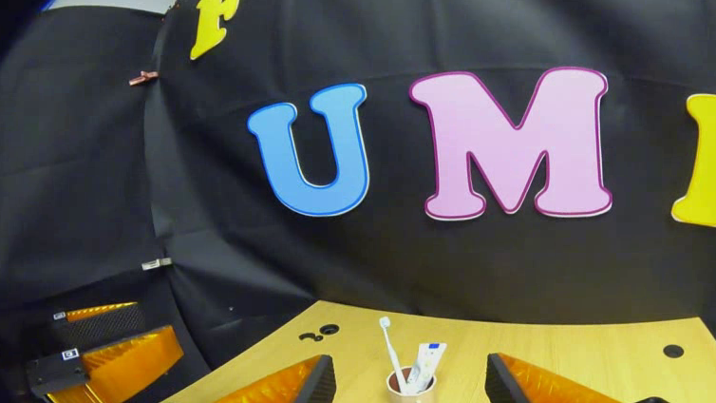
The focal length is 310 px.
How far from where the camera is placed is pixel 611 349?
0.39m

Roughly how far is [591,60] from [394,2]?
1.265 ft

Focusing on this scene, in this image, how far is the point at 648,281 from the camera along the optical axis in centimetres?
40.1

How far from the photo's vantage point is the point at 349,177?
0.65 meters

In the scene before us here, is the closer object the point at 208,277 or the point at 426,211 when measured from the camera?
the point at 426,211

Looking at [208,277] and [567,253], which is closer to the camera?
[567,253]

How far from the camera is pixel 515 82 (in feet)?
1.44

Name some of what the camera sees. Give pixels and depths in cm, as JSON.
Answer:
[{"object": "toothpaste", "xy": [425, 364], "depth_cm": 35.2}]

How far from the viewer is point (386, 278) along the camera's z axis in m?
0.74

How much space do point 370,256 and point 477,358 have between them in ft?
1.21

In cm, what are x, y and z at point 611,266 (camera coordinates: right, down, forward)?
(50.3, 14.1, 44.3)

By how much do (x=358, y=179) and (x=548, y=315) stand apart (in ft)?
1.82

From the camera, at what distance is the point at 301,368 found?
128 millimetres

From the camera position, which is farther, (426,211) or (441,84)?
(426,211)

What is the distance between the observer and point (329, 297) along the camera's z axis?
89.6 cm

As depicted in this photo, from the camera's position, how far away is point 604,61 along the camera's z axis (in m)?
0.34

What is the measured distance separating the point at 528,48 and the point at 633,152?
28.2 centimetres

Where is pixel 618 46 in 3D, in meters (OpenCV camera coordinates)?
(0.434, -0.332, 0.317)
